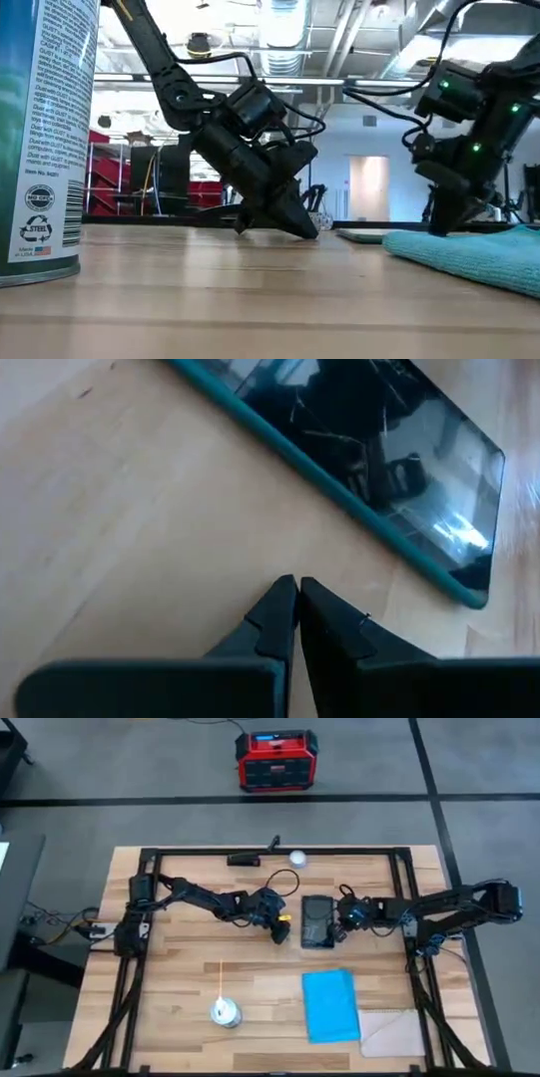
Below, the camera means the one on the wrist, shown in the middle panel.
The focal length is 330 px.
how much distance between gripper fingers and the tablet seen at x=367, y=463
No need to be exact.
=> About 6 cm.
